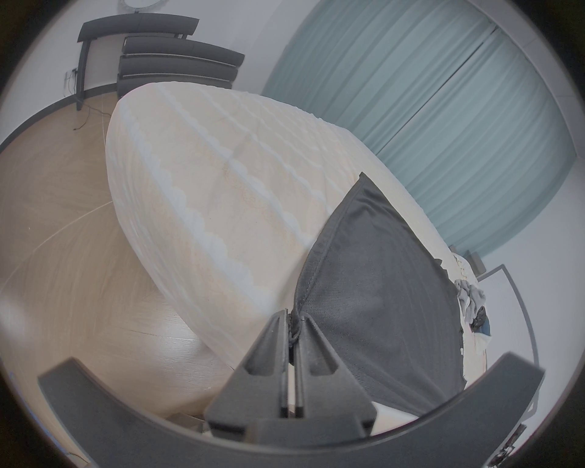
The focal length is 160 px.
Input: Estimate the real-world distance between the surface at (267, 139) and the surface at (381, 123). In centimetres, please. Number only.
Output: 159.0
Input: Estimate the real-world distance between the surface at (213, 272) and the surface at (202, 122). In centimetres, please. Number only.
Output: 20.8
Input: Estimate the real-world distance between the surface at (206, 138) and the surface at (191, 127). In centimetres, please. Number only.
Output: 3.1
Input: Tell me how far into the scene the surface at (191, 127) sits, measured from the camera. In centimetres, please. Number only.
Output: 15.9
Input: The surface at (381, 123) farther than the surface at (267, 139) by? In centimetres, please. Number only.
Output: 95.3
